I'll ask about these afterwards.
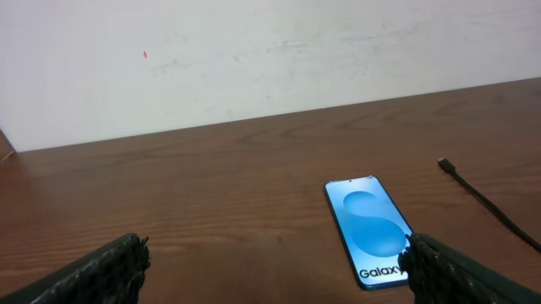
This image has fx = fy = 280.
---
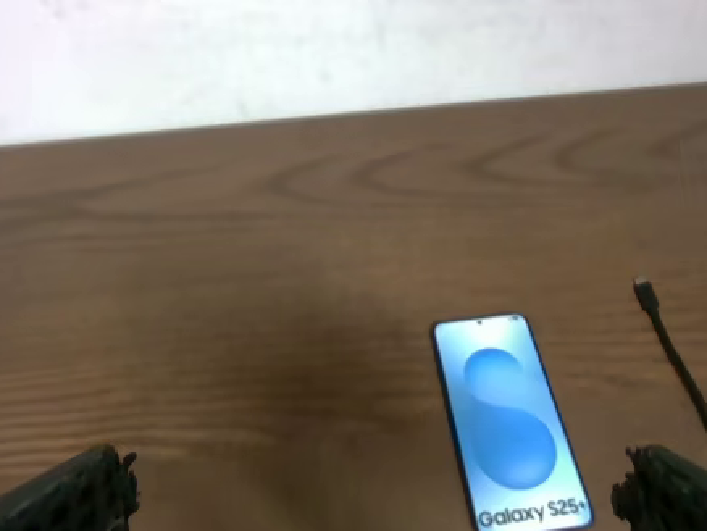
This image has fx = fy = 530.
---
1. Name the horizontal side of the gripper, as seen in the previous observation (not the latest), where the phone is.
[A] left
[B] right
[B] right
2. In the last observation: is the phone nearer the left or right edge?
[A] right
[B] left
[A] right
